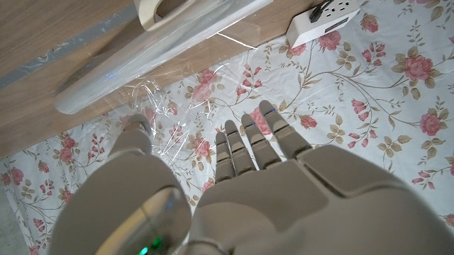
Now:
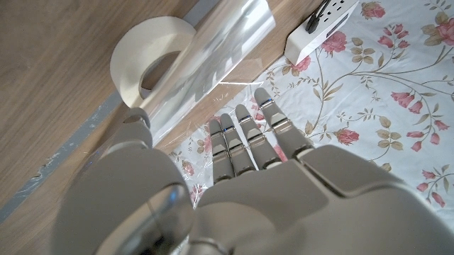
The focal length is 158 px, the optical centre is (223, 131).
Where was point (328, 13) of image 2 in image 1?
[332, 9]
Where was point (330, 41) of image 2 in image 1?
[327, 38]
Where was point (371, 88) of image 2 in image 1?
[340, 90]
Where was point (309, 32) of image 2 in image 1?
[311, 21]
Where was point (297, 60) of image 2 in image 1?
[294, 44]
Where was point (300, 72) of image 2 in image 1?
[293, 56]
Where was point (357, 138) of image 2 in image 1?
[314, 125]
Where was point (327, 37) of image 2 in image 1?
[325, 33]
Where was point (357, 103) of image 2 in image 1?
[326, 99]
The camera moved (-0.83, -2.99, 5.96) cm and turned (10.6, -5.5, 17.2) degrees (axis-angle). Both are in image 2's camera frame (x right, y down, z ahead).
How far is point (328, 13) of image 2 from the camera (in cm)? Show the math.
In image 1: (332, 9)
Lens distortion: small, but non-square pixels can throw off triangulation
Depth by eye ≈ 32.7 cm
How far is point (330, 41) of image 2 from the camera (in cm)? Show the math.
In image 1: (327, 38)
Lens distortion: small, but non-square pixels can throw off triangulation
Depth by eye ≈ 38.1 cm
